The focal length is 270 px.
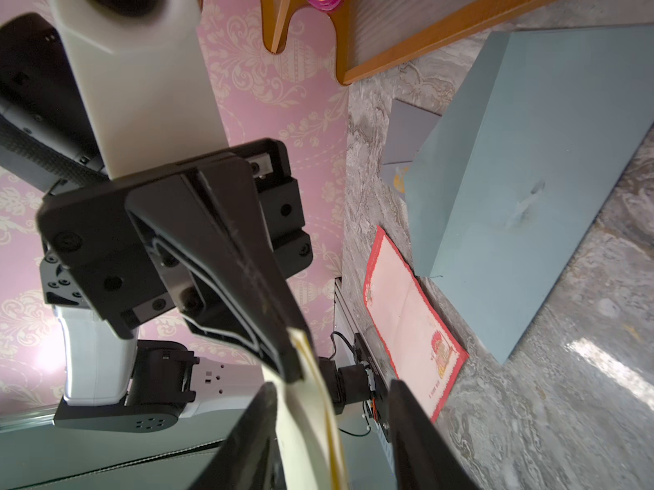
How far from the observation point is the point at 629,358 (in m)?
0.152

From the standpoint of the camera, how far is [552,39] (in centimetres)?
17.7

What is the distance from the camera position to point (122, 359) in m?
0.278

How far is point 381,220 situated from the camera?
0.464m

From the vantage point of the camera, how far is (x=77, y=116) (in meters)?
0.143

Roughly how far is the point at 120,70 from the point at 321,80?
24.11 inches

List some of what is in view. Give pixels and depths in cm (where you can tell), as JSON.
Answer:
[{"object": "pink letter paper", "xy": [409, 322], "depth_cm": 39.6}, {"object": "cream envelope", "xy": [302, 424]}]

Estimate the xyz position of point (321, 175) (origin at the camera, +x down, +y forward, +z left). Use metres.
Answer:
(-0.168, 0.706, 0.013)

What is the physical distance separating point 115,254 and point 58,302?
0.165 meters

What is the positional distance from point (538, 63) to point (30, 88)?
300 millimetres

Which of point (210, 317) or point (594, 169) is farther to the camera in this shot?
point (594, 169)

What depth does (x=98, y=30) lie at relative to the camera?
0.263 feet

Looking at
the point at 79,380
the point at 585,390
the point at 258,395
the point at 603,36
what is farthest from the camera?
the point at 79,380

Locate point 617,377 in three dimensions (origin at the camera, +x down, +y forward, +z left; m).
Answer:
(0.072, 0.159, -0.169)

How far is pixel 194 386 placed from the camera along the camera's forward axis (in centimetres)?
39.3

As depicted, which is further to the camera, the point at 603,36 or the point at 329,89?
the point at 329,89

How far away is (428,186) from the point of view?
10.26 inches

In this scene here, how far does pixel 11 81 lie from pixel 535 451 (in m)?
0.389
